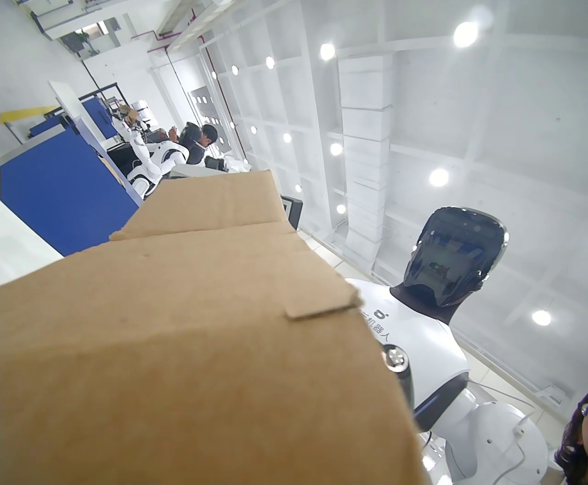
**How much distance separates the camera from point <249, 95>?
(A) 7.14 m
(B) 4.48 m**
(A)

**What is the depth value of point <338, 46>?
(A) 1.00 m
(B) 9.14 m
(C) 2.09 m
(D) 4.37 m**
(D)

**Where along the depth axis is point <399, 245>, counting from the camera?
(A) 4.24 m
(B) 6.13 m**
(B)

**Work out how far point <501, 198> is from the camera's viewpoint.
(A) 1.87 m
(B) 3.76 m
(C) 0.46 m
(D) 0.93 m**
(B)

**which one is more distant point <169, 13> or point <415, 377>
(A) point <415, 377>
(B) point <169, 13>**
(B)

